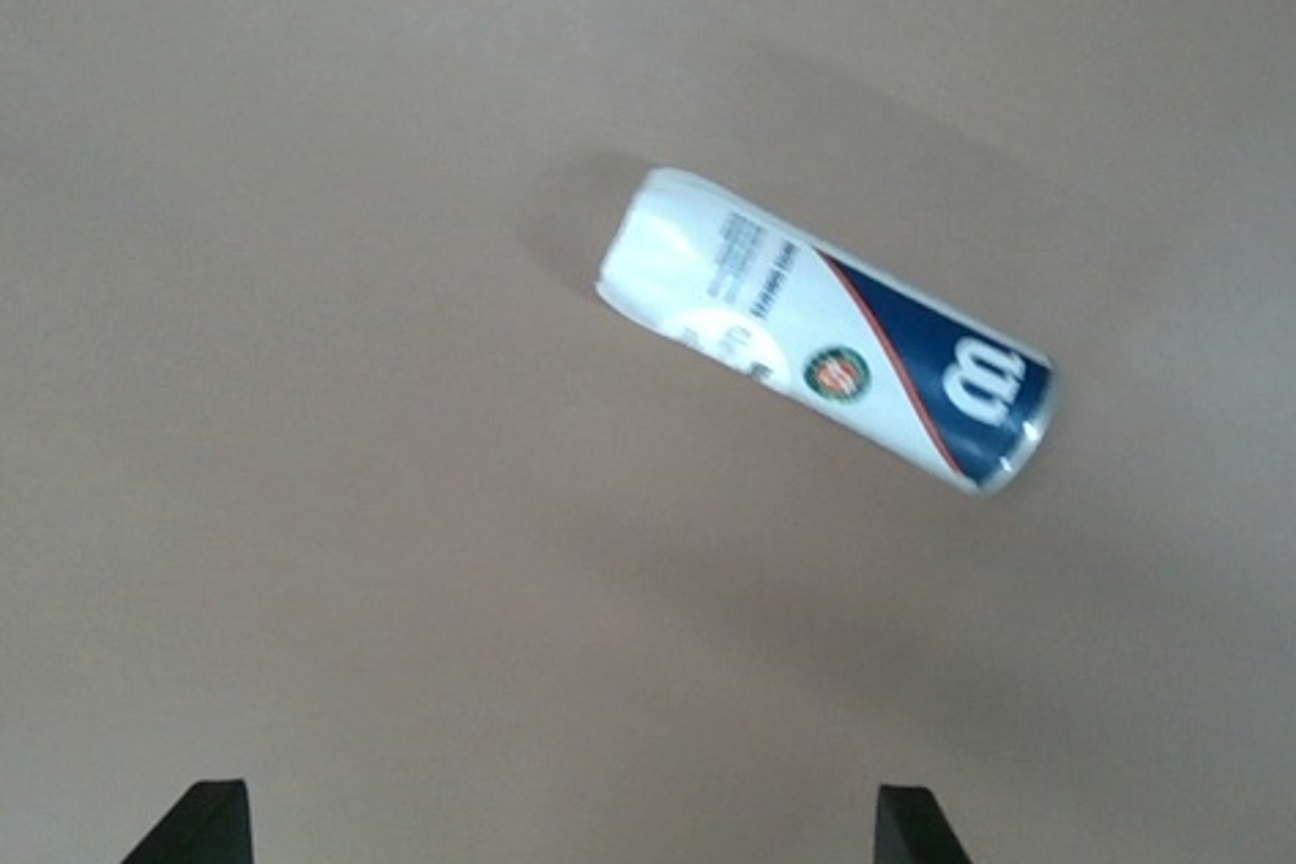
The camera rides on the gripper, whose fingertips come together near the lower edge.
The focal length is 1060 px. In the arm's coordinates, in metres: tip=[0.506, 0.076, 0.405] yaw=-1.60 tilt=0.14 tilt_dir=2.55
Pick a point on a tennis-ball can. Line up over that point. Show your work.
Tennis-ball can: pixel (824, 326)
Spot straight below the gripper: (668, 401)
Error right in the image ≈ 0.074 m
Error up in the image ≈ 0.046 m
Image right, in the arm's axes = (cos(yaw), sin(yaw)) = (cos(-1.60), sin(-1.60)) = (-0.029, -1.000)
Image up, in the arm's axes = (-sin(yaw), cos(yaw)) = (1.000, -0.029)
Move = error right × image right + error up × image up = 0.074 × (-0.029, -1.000) + 0.046 × (1.000, -0.029) = (0.044, -0.075) m
Goal = tip + move = (0.506, 0.076) + (0.044, -0.075) = (0.550, 0.001) m
Distance to move = √(0.044² + (-0.075)²) = 0.087 m
Lined up already (within 0.02 m)? 0.087 ≥ 0.02, so no
